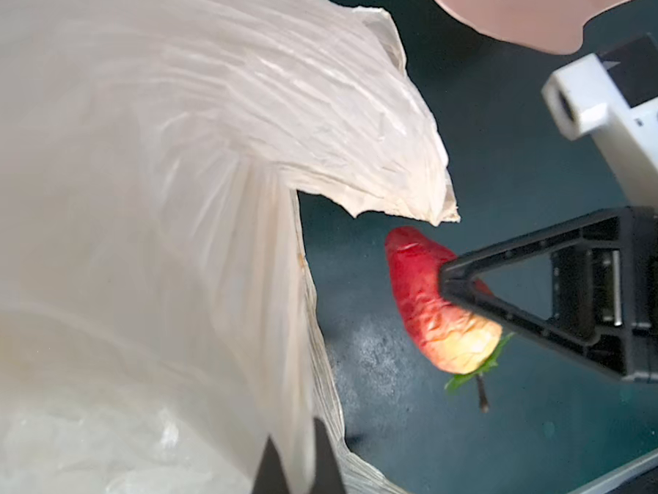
What margin of depth does point [470, 18] have over point [656, 222] in millimeters? Digits only.
67

Tell me the depth offset from point [554, 28] to point [463, 487]. I need it in millimeters. Digits only.
88

Camera-to-strawberry at [425, 299] range in millimeters? Digits only.
248

Depth reading at point [395, 411] in millimeters? Digits only.
370

How far is the strawberry at [425, 299] located from point [656, 222] in millimeters? Digits only.
103

What depth does the camera see point [563, 283] at in millimeters? Digits only.
239

